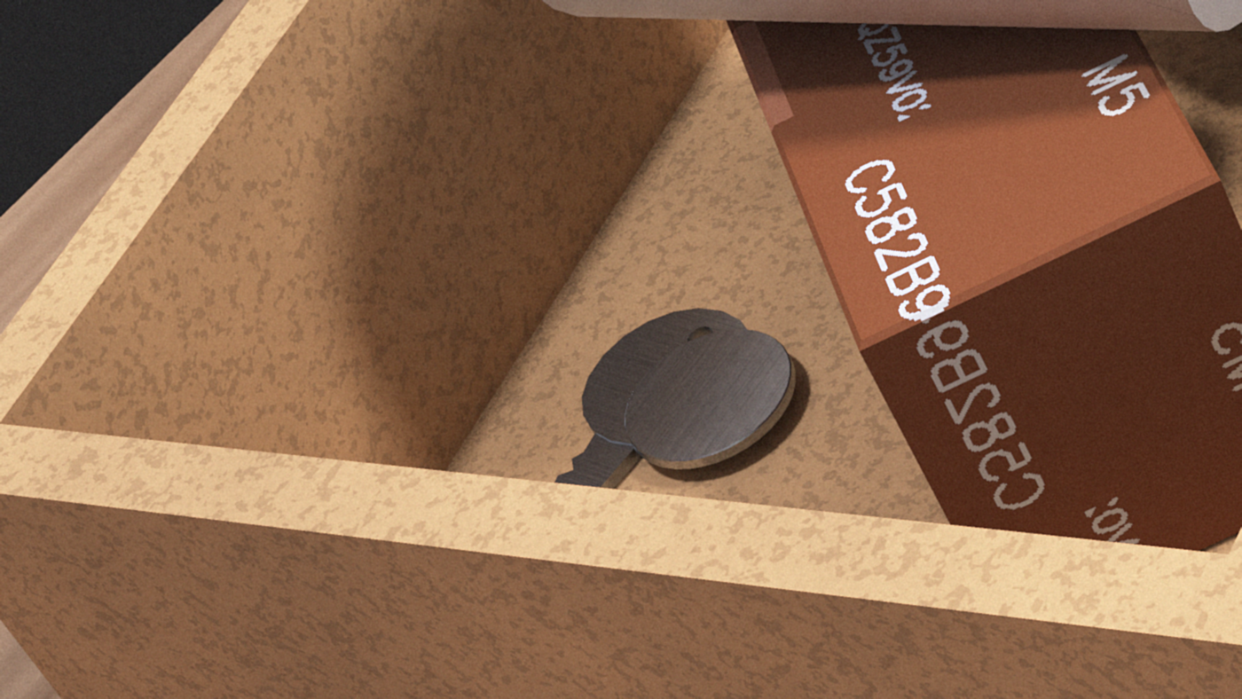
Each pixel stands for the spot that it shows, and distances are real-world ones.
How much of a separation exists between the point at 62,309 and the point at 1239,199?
16.5 centimetres

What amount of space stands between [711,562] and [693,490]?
122 mm

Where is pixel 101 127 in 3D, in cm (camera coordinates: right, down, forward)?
(-9.3, -4.0, 68.1)

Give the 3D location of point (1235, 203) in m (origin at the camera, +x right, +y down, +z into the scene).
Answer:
(0.086, -0.021, 0.534)

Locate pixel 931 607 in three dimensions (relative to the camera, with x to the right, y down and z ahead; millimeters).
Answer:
(33, 27, 397)

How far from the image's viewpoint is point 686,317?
0.562m

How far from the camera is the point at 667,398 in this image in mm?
547

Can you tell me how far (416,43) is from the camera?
1.815 ft

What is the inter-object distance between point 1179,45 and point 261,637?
176mm

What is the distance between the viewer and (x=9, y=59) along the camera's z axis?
248.7 centimetres

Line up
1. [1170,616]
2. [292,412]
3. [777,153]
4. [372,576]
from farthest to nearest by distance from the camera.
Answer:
1. [777,153]
2. [292,412]
3. [372,576]
4. [1170,616]

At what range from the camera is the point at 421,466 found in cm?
56.0

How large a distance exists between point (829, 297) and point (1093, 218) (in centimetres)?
10.3

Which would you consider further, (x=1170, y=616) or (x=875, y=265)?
(x=875, y=265)

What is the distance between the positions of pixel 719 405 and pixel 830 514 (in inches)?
5.05

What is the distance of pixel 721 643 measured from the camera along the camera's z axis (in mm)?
423

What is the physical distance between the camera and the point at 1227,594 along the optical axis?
1.250ft

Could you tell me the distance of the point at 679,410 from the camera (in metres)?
0.544

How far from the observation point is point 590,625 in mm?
434

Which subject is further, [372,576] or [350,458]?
[350,458]

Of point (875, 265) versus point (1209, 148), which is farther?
point (1209, 148)

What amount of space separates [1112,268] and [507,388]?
0.138m

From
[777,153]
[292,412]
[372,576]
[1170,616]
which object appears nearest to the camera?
[1170,616]
